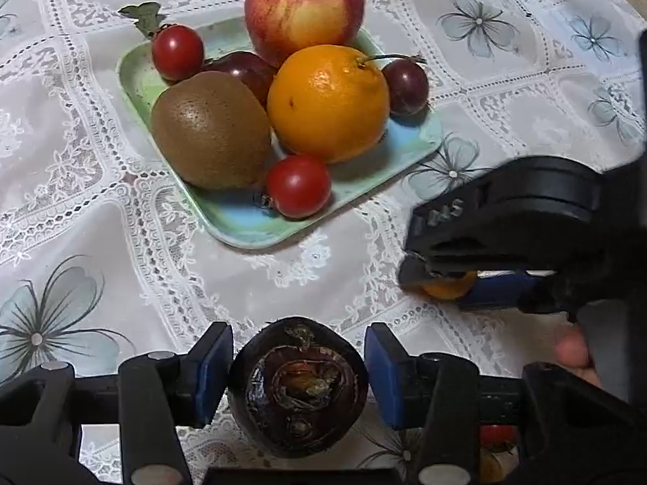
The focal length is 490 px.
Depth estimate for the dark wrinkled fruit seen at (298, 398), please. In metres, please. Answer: About 0.128 m
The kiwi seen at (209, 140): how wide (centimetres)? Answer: About 6.0 cm
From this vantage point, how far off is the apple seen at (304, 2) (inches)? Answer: About 10.1 in
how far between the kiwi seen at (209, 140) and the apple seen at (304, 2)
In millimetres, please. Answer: About 102 mm
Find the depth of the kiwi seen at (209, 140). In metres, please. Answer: About 0.222 m
